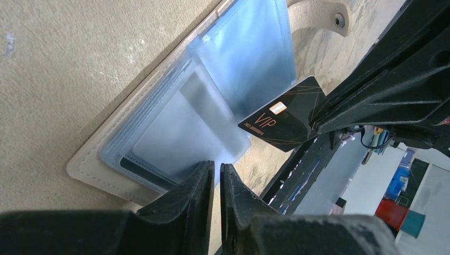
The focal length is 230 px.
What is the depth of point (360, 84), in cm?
15.2
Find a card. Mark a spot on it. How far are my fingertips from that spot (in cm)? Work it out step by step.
Where the fingertips would meet: at (216, 167), depth ≈ 14.8 cm
Card: at (277, 124), depth ≈ 16.3 cm
Forward = object depth - fingertip depth = 16.3 - 14.8 = 1.5 cm
Right of the fingertips ≈ 4.3 cm
Down from the fingertips ≈ -2.8 cm
Total distance = sqrt(forward^2 + right^2 + down^2) = sqrt(1.5^2 + 4.3^2 + (-2.8)^2) = 5.3 cm
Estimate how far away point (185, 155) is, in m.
0.130
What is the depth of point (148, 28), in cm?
9.9
